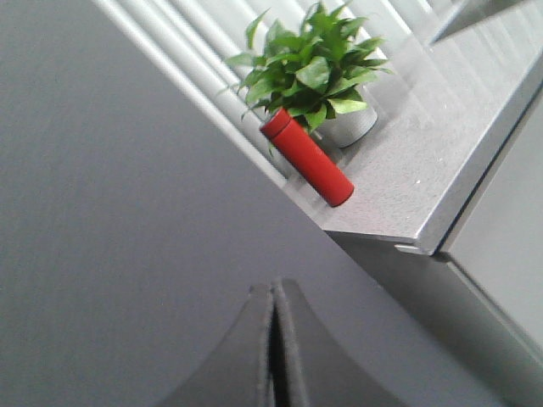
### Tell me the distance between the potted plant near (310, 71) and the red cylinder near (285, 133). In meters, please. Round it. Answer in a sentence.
As the crow flies, the potted plant near (310, 71) to the red cylinder near (285, 133) is 0.21 meters.

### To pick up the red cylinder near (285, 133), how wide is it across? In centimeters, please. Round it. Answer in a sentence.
Side to side, the width of the red cylinder near (285, 133) is about 6 centimeters.

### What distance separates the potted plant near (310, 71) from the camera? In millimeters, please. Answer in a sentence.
The depth of the potted plant near (310, 71) is 962 millimeters.

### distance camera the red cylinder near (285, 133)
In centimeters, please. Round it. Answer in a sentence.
In this image, the depth of the red cylinder near (285, 133) is roughly 84 centimeters.

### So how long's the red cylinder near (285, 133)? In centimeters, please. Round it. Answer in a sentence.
Tip to tip, the red cylinder near (285, 133) measures about 24 centimeters.

